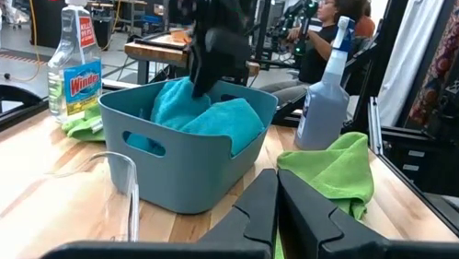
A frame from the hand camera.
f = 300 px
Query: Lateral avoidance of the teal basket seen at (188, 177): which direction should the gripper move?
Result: right
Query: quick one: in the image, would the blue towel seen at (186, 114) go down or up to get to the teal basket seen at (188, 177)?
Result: down
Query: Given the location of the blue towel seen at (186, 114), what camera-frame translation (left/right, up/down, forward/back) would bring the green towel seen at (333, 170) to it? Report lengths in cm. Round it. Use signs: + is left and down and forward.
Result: [23, -9, -6]
